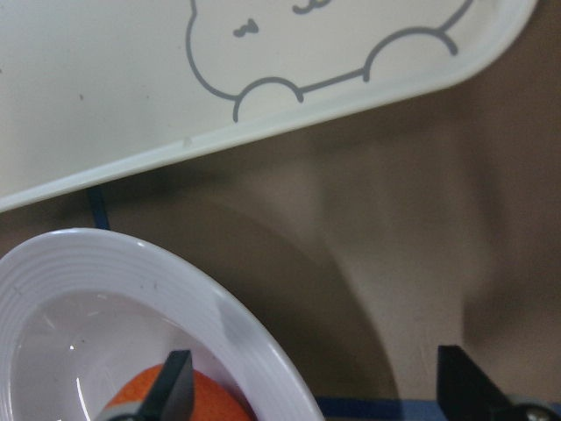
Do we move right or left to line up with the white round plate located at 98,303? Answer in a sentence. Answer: The white round plate located at 98,303 lies to the gripper's left.
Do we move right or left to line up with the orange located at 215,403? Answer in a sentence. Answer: The orange located at 215,403 lies to the gripper's left.
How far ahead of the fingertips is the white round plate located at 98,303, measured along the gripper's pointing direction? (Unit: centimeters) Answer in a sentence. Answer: The remaining forward travel before the fingers are even with the white round plate located at 98,303 is 3.9 cm.
